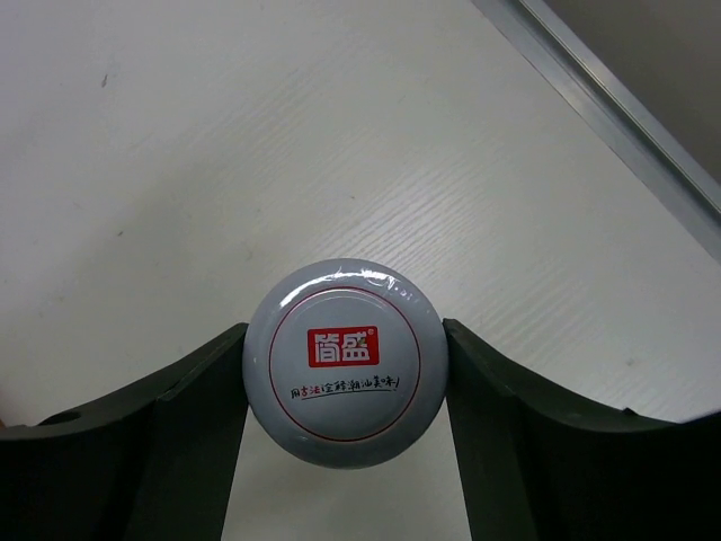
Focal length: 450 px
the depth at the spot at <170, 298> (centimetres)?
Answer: 23.2
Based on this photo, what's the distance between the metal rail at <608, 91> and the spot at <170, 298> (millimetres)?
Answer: 261
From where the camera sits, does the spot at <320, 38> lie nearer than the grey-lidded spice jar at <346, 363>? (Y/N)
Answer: N
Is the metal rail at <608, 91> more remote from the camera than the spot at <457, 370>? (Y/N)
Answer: Y
